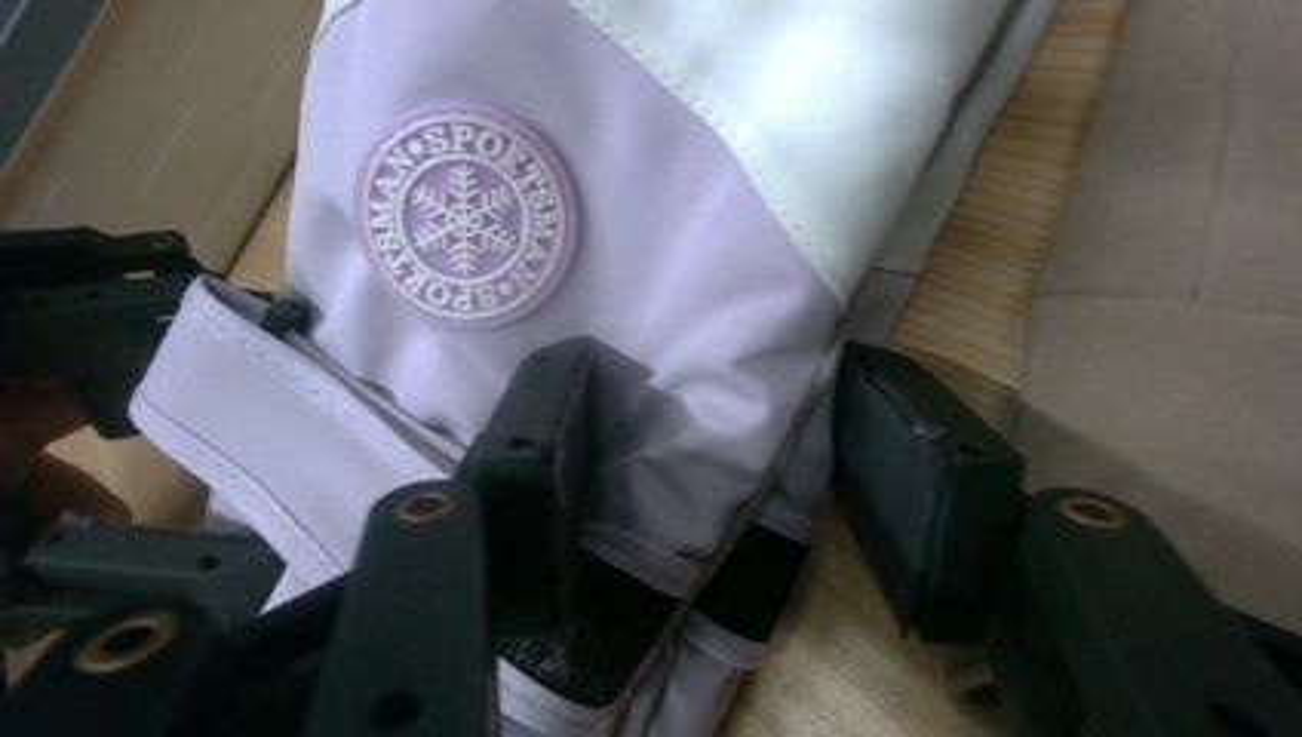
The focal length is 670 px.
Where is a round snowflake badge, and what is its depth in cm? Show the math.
Pixel: (468, 201)
Endpoints: (468, 105), (468, 323)
Apparent size = 323 − 105 = 218 px
True size ≈ 3.2 cm
Distance = focal length × true size / apparent size = 670 × 3.2 / 218 = 9.8 cm
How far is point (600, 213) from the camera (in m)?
0.096
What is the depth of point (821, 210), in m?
0.083
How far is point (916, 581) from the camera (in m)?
0.072
